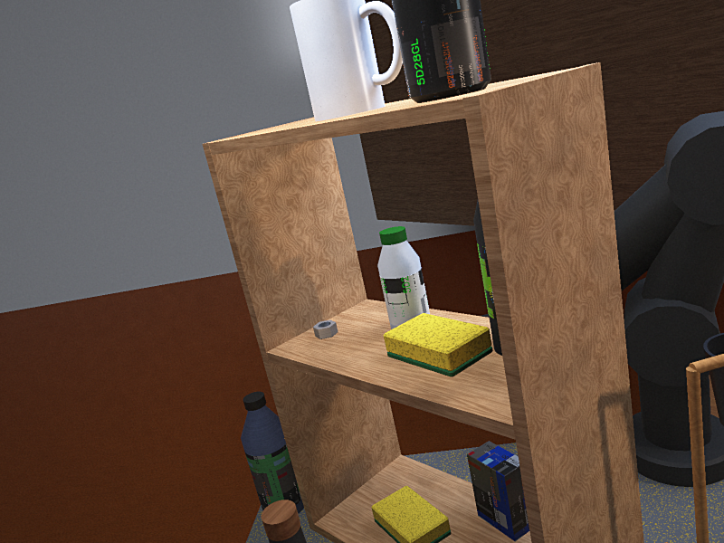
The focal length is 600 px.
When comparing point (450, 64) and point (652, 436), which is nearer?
point (450, 64)

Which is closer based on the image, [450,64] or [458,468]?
[450,64]

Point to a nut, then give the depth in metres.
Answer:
(325,329), 0.742 metres

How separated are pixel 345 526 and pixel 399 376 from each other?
0.31m

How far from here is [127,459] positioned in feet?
8.59

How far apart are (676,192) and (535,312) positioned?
30.0cm

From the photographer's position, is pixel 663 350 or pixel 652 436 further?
pixel 652 436

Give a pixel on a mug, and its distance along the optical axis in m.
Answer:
[342, 55], 0.564 m

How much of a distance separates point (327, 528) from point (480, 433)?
1.55 m

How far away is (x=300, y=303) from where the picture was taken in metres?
0.77

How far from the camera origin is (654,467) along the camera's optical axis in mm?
767

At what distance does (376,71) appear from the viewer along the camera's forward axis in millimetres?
592

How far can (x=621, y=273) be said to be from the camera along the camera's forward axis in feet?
2.45

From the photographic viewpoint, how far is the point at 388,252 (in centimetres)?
67.6

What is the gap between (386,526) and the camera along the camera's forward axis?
761 millimetres

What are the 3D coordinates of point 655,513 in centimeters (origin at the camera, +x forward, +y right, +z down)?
(72.6, 35.4, 29.2)

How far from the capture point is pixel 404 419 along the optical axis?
2456 millimetres

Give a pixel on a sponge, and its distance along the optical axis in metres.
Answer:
[410,518], 0.750 metres

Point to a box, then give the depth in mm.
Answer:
[499,490], 704 mm

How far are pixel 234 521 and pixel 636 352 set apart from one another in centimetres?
171.0

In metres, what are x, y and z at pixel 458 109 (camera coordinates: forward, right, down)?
(0.418, 0.067, -0.113)
